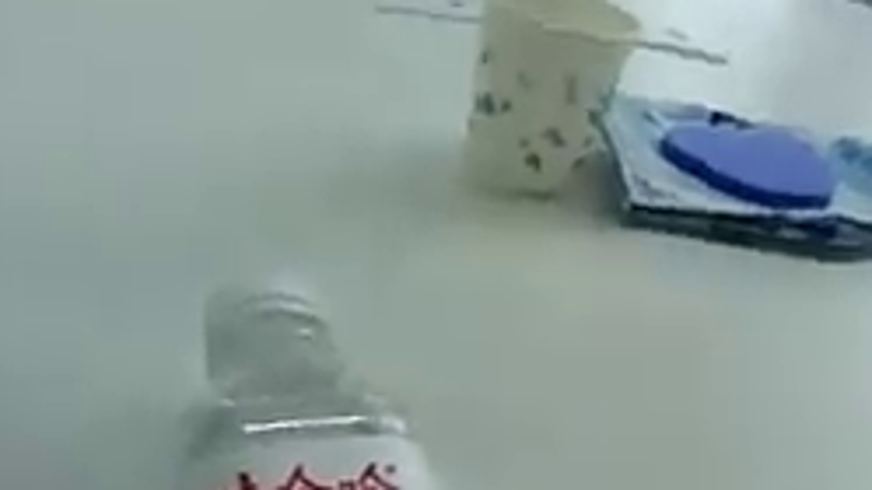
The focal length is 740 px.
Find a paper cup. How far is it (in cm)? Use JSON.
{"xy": [551, 40], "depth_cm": 26.4}
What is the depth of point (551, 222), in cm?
30.4
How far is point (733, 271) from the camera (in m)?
0.306
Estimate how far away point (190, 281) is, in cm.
23.6
